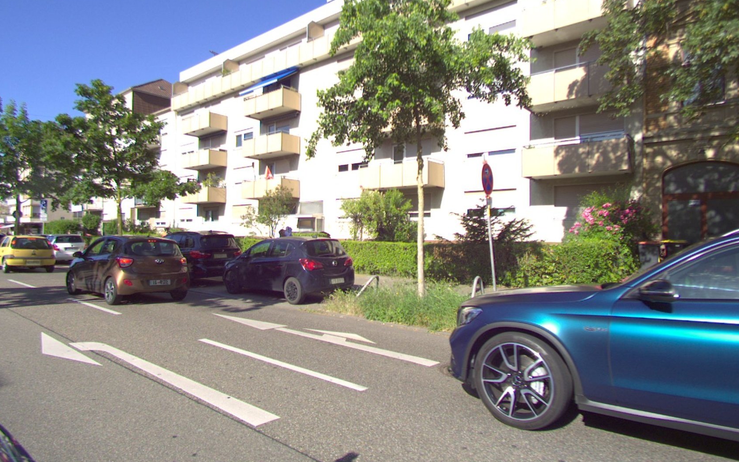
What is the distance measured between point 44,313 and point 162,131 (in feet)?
38.6

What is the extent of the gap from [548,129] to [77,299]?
17.3 m

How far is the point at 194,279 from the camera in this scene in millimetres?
9689

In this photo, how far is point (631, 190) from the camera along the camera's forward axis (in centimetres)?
1655

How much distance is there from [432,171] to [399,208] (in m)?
2.22

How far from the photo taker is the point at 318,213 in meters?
26.8

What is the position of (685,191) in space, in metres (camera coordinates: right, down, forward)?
(10.94, -1.34, 15.76)

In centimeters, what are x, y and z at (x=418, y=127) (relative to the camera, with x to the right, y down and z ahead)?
(104, -215, 943)

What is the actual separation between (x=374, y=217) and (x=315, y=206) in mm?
9189

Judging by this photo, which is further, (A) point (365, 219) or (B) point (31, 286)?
(A) point (365, 219)

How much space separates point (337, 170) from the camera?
2588 centimetres

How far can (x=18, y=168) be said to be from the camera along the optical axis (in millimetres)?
26135

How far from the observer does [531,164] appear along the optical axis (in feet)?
56.3

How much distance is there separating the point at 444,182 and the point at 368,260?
8092 millimetres

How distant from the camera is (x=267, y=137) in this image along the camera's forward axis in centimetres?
3005

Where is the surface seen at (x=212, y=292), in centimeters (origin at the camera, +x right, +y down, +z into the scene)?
(-438, 165, 1203)

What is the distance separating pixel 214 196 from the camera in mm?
32142

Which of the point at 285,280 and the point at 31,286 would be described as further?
the point at 31,286

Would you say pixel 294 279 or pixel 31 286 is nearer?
pixel 294 279

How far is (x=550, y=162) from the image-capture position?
16.8m

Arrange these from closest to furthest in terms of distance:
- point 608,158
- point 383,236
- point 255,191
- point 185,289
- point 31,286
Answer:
point 185,289 → point 31,286 → point 608,158 → point 383,236 → point 255,191

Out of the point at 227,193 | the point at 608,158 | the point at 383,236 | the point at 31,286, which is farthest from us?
the point at 227,193

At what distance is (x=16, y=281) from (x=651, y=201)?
21728 millimetres
